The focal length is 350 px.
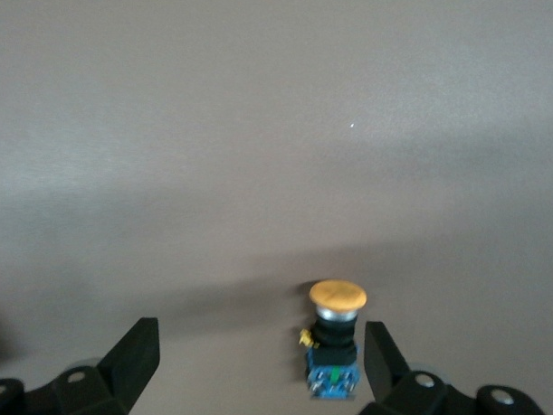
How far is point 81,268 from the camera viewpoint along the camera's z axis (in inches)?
9.94

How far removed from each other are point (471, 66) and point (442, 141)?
55 millimetres

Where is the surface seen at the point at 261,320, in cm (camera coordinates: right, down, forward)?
(-1.1, 8.4, 26.0)

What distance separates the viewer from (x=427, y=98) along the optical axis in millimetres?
242

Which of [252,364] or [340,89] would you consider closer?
[340,89]

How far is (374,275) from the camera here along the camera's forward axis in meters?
0.26

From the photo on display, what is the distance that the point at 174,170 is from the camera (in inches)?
9.66

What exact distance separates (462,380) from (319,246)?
15.8 cm

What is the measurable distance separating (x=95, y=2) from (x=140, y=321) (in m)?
0.21

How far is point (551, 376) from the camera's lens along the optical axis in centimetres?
27.0

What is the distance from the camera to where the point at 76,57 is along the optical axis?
0.771 ft

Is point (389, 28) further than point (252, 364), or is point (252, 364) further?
point (252, 364)

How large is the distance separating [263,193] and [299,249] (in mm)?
49

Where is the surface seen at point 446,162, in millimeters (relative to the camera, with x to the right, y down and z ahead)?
(122, -33, 248)

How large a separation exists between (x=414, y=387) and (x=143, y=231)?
204 mm

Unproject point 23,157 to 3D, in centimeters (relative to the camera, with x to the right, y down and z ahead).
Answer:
(-17.3, -3.4, 24.2)

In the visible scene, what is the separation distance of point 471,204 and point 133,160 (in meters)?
0.24

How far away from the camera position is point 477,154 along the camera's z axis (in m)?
0.25

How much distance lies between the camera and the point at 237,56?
237mm

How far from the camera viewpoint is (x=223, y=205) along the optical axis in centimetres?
24.9
